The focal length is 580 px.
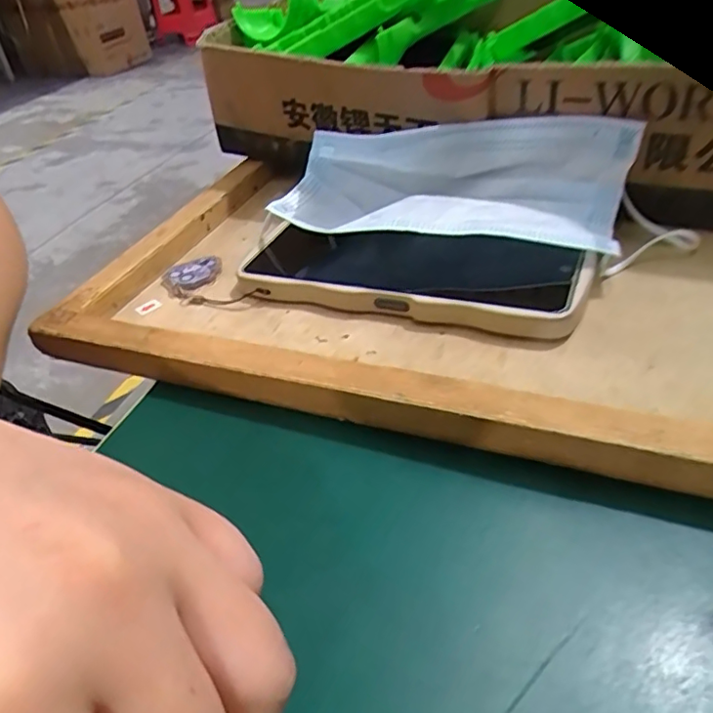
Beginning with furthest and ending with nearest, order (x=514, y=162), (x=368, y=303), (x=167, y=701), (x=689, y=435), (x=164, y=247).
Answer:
(x=164, y=247) → (x=514, y=162) → (x=368, y=303) → (x=689, y=435) → (x=167, y=701)

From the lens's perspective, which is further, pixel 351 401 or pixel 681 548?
pixel 351 401

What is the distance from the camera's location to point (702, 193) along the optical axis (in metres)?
0.275

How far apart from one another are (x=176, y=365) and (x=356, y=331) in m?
0.079

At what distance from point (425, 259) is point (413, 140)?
0.062m

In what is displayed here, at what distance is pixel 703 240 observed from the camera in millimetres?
278

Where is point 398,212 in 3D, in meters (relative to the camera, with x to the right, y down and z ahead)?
(0.021, -0.072, 0.290)

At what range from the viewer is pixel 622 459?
0.181 metres

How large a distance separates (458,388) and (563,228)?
0.110 metres

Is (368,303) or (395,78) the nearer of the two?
(368,303)

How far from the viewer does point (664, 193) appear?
0.284m

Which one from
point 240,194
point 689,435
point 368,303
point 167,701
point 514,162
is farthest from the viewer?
point 240,194

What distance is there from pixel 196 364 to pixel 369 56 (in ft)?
0.801

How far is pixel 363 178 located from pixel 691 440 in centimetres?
20.7

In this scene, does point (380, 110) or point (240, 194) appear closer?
point (380, 110)

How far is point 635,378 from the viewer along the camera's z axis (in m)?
0.218

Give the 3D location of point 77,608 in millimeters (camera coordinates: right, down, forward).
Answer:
(-41, 37, 85)

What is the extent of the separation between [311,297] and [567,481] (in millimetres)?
147

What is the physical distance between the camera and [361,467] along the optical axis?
219 millimetres

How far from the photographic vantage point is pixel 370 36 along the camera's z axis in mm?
353

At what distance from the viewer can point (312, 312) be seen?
281 mm

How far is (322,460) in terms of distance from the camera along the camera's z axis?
0.745ft

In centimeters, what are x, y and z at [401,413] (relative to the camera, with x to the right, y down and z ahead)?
(1.6, 2.1, 20.9)
